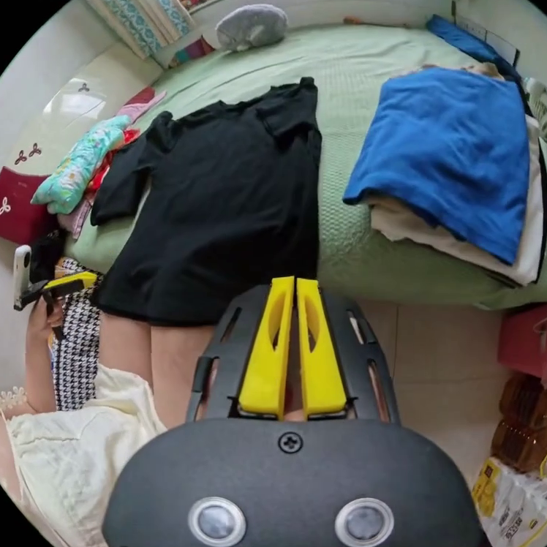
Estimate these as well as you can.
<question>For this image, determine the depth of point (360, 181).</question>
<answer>17.6 cm</answer>
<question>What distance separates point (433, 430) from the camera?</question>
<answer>41.8 cm</answer>
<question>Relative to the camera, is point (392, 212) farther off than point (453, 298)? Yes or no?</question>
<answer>No</answer>
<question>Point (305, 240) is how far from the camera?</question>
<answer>27.7 cm</answer>
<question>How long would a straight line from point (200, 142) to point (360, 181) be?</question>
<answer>44.3 cm</answer>
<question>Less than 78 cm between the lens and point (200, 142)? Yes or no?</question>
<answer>Yes</answer>
